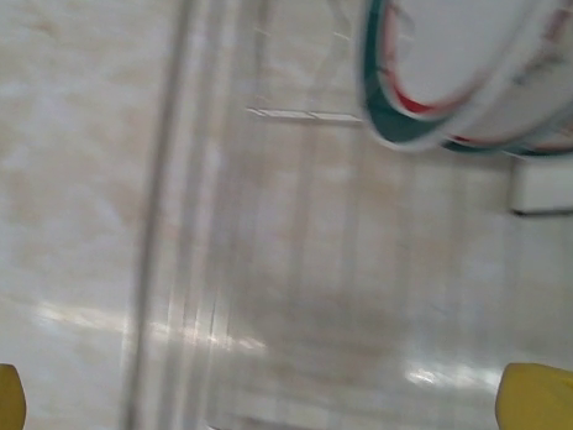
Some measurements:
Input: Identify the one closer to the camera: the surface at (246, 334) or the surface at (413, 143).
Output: the surface at (413, 143)
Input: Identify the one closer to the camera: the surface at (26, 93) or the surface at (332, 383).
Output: the surface at (332, 383)
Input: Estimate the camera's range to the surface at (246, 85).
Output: approx. 336 mm
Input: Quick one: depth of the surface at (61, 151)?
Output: approx. 343 mm
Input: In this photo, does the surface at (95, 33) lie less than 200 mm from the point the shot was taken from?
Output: no
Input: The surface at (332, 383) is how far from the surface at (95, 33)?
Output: approx. 301 mm
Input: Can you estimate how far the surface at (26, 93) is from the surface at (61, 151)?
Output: approx. 58 mm
